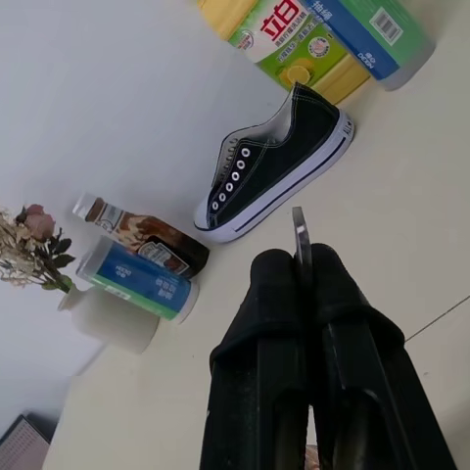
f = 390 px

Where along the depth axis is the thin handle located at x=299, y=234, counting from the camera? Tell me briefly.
Roughly 8.6cm.
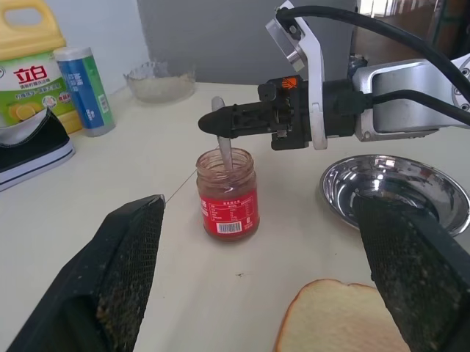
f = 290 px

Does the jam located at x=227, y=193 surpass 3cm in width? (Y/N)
Y
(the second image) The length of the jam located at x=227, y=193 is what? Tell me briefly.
Probably 7.7cm.
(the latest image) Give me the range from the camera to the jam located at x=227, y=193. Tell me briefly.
That's 24.9cm.
